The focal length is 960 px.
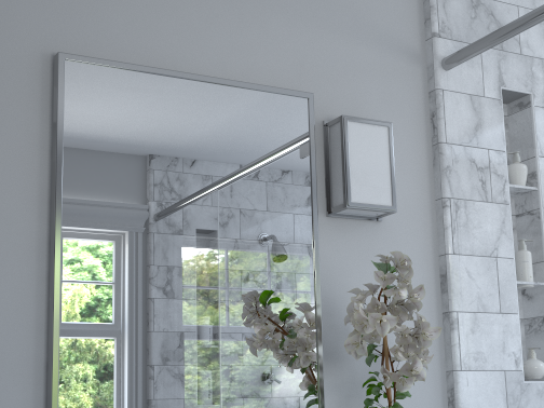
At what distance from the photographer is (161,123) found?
234 centimetres

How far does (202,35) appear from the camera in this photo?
248 cm

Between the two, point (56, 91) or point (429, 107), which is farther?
point (429, 107)

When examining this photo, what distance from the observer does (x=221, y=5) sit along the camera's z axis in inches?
99.5

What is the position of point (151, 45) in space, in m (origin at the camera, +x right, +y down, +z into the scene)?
(-0.30, -0.39, 2.40)

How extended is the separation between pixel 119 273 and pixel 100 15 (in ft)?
2.10

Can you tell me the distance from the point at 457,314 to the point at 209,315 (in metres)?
0.75

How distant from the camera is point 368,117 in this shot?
268cm

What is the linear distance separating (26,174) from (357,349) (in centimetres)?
87

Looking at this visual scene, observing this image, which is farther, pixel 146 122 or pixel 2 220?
pixel 146 122

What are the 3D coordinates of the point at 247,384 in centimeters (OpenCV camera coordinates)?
(-6, 44, 230)

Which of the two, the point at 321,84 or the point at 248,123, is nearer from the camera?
the point at 248,123

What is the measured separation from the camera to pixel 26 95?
2223mm

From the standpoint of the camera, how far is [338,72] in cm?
266

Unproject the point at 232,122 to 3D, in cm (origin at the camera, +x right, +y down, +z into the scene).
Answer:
(-10, -21, 244)

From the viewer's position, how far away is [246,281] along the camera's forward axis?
2.36 m

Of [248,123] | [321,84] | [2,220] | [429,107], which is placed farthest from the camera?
[429,107]

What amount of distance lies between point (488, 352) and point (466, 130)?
1700mm

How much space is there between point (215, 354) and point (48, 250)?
46 cm

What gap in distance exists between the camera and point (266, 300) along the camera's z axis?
2.38 m

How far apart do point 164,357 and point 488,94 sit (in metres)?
4.82

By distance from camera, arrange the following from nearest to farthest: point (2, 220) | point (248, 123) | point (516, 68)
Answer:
point (2, 220) → point (248, 123) → point (516, 68)

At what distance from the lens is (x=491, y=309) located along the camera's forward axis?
568cm
